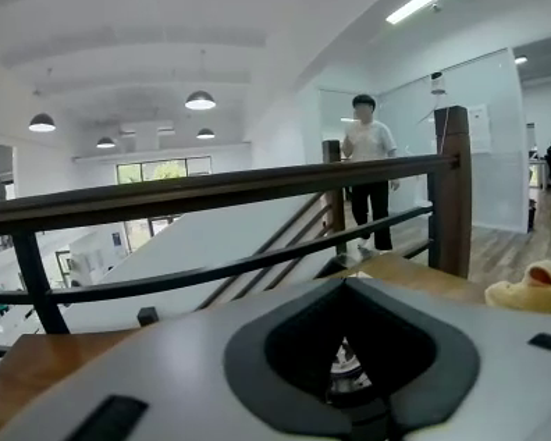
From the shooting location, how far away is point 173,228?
6.454ft

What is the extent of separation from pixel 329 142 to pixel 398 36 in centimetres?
261.4

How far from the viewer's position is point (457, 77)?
1.673 meters

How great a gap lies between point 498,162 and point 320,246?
9.168ft

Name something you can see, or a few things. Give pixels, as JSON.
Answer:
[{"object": "person", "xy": [368, 137]}]

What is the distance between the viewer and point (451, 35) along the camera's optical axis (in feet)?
4.737

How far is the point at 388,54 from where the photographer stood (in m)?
2.534

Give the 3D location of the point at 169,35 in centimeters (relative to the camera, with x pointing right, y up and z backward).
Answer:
(-209.6, 296.8, -279.0)

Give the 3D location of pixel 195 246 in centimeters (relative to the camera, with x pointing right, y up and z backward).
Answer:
(-73.3, -25.0, -200.9)

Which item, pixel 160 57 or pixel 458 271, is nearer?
pixel 458 271

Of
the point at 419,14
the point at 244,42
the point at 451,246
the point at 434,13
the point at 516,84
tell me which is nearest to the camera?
the point at 451,246

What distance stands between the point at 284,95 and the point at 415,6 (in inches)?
93.84

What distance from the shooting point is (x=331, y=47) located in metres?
1.517

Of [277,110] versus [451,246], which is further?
[277,110]

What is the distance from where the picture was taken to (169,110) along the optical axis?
5.359 meters

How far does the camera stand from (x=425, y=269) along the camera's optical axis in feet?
1.431

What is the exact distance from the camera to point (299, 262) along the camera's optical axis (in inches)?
88.32

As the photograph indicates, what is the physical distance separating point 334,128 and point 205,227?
2683mm
